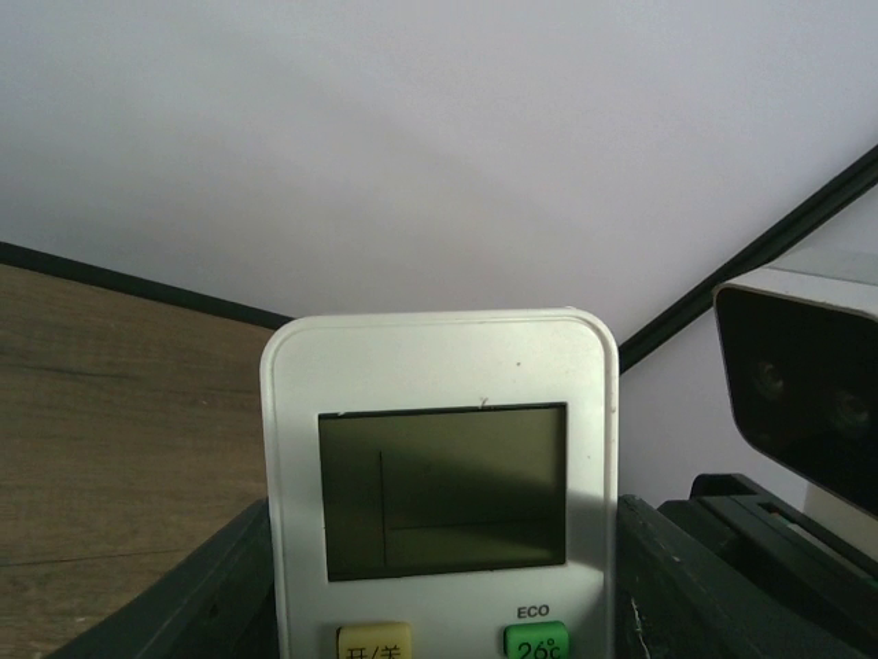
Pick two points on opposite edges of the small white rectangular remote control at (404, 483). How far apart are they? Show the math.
True span ≈ 5.4 cm
Endpoints: (269, 483), (615, 483)
Span in the image = 615 - 269 = 346 px
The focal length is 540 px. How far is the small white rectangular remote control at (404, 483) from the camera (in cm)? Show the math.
Distance = focal length · true span / span in the image = 540 · 5.4 / 346 = 8.4 cm
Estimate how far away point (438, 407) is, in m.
0.082
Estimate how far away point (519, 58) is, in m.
0.436
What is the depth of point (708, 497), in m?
0.137
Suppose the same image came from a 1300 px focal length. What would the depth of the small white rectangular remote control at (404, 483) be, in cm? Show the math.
Distance = focal length · true span / span in the image = 1300 · 5.4 / 346 = 20.3 cm
